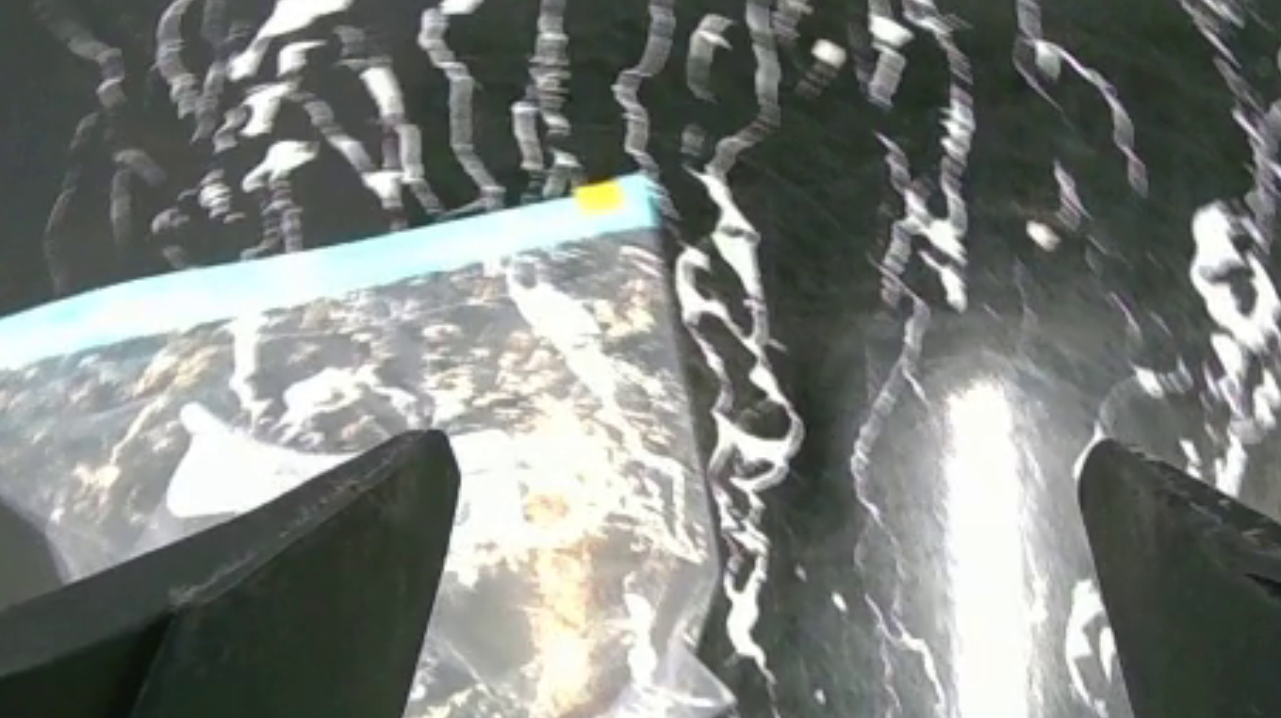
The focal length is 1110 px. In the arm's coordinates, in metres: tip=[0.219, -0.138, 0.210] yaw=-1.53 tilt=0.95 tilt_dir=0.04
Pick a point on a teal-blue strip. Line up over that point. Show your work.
Teal-blue strip: at (176, 301)
Spot straight below the gripper: (776, 445)
Offset right in the image ≈ -0.192 m
Offset up in the image ≈ 0.044 m
Image right, in the arm's axes = (cos(yaw), sin(yaw)) = (cos(-1.53), sin(-1.53)) = (0.041, -0.999)
Image up, in the arm's axes = (-sin(yaw), cos(yaw)) = (0.999, 0.041)
Move = offset right · image right + offset up · image up = -0.192 · (0.041, -0.999) + 0.044 · (0.999, 0.041) = (0.036, 0.194) m
Goal = tip + move = (0.219, -0.138) + (0.036, 0.194) = (0.255, 0.056) m
Length of the move = √(0.036² + 0.194²) = 0.197 m
Lined up before the move (within 0.02 m)? 0.197 ≥ 0.02, so no
